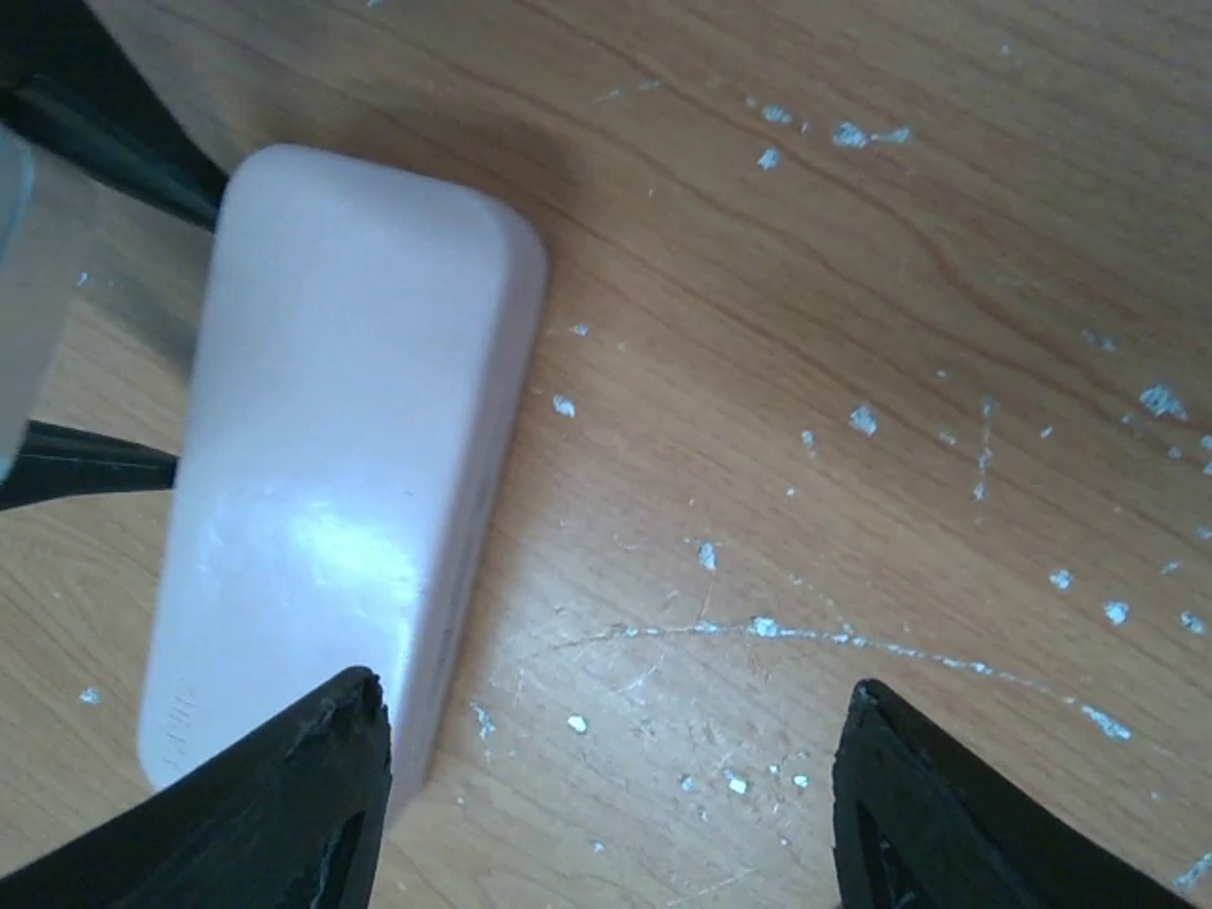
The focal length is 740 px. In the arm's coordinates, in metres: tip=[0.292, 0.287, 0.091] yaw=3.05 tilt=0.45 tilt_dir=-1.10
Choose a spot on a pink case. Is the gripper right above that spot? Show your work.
Pink case: at (375, 292)
Spot straight below the gripper: (706, 554)
Gap right in the picture ≈ -0.063 m
Gap up in the picture ≈ 0.060 m
Picture right, in the arm's axes = (cos(yaw), sin(yaw)) = (cos(3.05), sin(3.05)) = (-0.996, 0.091)
Picture up, in the arm's axes = (-sin(yaw), cos(yaw)) = (-0.091, -0.996)
Move = gap right * picture right + gap up * picture up = -0.063 * (-0.996, 0.091) + 0.060 * (-0.091, -0.996) = (0.057, -0.065) m
New position = tip + move = (0.292, 0.287) + (0.057, -0.065) = (0.349, 0.222) m
Length of the move = sqrt(0.057^2 + (-0.065)^2) = 0.086 m
Lined up (within 0.02 m)? 0.086 >= 0.02, so no
